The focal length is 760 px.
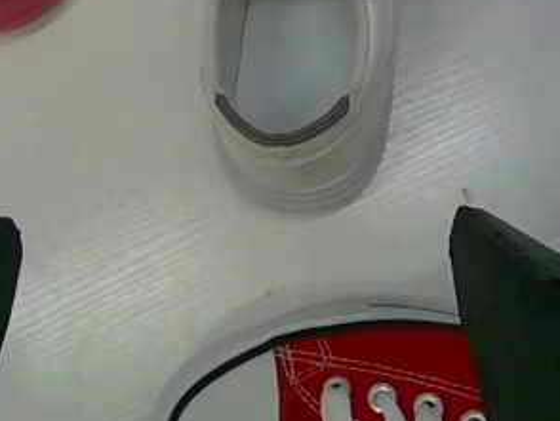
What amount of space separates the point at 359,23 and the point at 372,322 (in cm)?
11.1

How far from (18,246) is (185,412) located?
146 mm

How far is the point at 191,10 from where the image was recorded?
0.330 meters

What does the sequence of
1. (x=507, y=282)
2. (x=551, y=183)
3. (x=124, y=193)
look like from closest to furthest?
(x=507, y=282) < (x=551, y=183) < (x=124, y=193)

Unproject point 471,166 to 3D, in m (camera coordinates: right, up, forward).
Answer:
(0.079, 0.019, 0.312)

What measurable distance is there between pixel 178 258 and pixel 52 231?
0.191ft

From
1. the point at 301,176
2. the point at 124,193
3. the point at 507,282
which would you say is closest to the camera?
the point at 507,282

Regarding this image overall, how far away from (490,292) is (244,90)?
0.700 feet

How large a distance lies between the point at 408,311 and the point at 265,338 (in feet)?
0.182

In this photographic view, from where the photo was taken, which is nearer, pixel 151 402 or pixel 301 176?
pixel 301 176

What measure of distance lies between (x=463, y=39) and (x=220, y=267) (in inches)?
5.57

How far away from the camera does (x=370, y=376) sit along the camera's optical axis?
0.892ft

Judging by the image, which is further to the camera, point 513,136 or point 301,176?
point 513,136

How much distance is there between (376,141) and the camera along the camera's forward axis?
29.7 centimetres

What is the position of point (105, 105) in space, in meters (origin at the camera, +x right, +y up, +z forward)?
(-0.078, 0.047, 0.332)

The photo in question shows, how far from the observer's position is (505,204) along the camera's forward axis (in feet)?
1.018

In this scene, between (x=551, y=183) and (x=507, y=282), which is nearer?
(x=507, y=282)

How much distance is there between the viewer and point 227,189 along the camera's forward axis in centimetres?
32.4

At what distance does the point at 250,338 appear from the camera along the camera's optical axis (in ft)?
0.968

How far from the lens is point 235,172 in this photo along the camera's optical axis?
12.73 inches

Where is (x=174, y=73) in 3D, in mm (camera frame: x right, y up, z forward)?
(-47, 61, 329)

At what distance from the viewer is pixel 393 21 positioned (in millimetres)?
261

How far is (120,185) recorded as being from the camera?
33.0 cm
